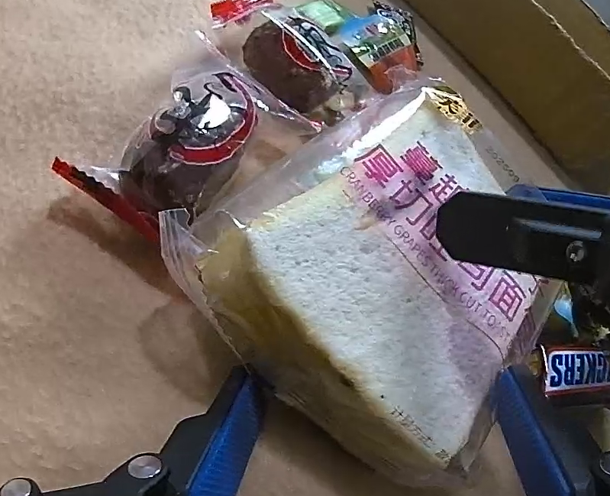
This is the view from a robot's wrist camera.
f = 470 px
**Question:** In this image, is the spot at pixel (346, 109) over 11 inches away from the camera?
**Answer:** no

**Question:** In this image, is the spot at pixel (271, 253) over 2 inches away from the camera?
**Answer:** yes

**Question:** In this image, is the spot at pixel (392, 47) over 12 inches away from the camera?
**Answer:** no

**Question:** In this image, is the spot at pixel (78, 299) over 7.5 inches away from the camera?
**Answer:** no

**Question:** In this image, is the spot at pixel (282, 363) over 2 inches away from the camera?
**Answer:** yes

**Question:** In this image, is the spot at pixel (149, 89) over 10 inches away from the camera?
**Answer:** no

